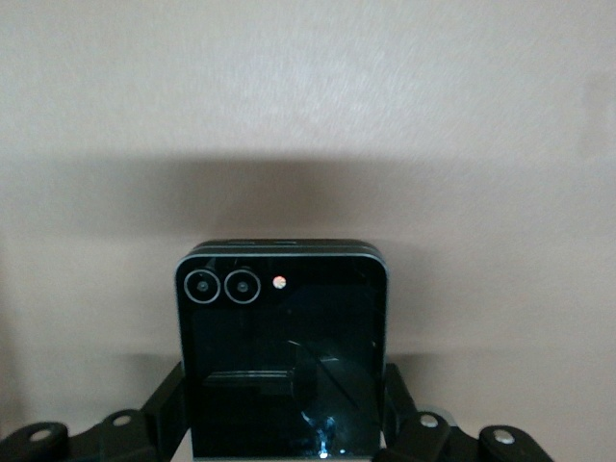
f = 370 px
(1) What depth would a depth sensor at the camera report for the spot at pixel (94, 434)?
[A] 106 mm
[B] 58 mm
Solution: A
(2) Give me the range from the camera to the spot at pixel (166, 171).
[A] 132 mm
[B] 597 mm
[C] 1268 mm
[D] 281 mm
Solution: A
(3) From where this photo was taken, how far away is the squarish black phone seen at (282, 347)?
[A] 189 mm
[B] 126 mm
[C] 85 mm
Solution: B
